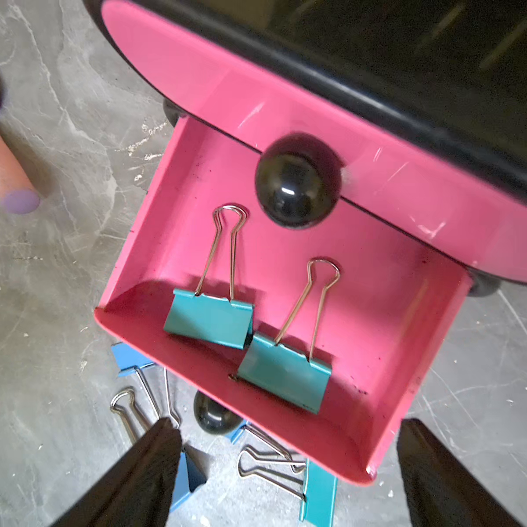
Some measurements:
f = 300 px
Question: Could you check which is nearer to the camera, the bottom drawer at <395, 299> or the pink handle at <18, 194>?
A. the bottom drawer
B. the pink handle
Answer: A. the bottom drawer

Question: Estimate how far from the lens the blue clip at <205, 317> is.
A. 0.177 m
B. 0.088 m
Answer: A. 0.177 m

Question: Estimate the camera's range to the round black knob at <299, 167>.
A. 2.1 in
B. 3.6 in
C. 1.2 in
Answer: B. 3.6 in

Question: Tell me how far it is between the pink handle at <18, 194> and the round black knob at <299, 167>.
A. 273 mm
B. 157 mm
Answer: A. 273 mm

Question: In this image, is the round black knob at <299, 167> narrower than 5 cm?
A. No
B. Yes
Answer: B. Yes

